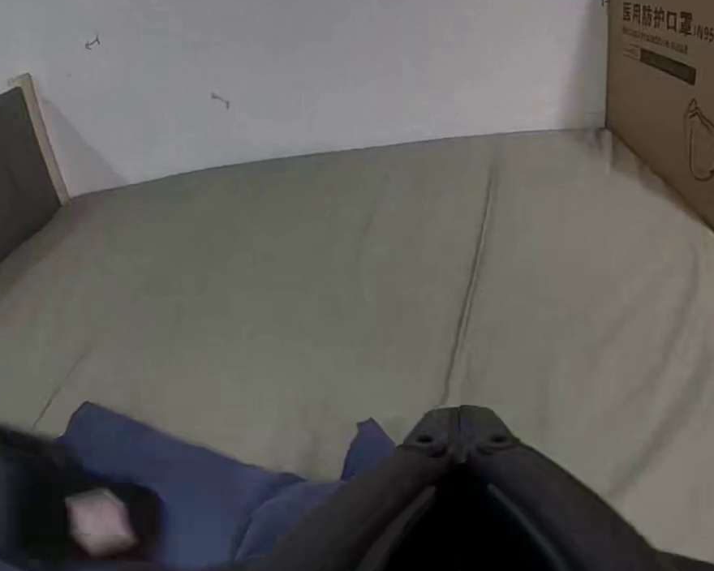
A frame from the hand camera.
Input: Is point (531, 343) or is point (519, 36) the farther one from the camera? Tell me briefly.
Output: As for point (531, 343) and point (519, 36), the farther away is point (519, 36).
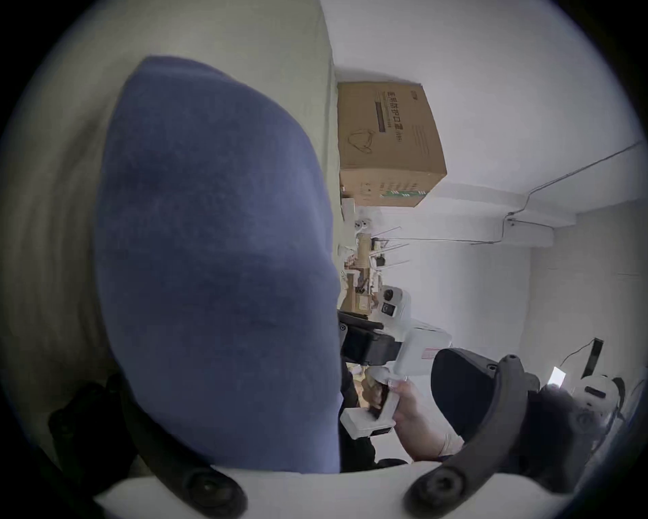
Input: Is point (454, 271) or is point (476, 181) the farther one from the camera? Tell me briefly.
Output: As for point (454, 271) and point (476, 181), the farther away is point (454, 271).
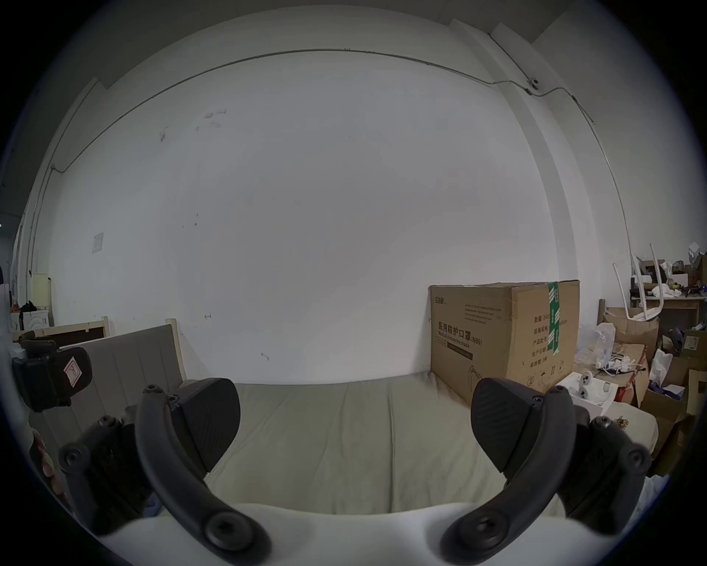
Input: Is point (291, 448) or is point (173, 231) the farther one from the camera? Tell me briefly.
Output: As for point (291, 448) and point (173, 231), the farther away is point (173, 231).
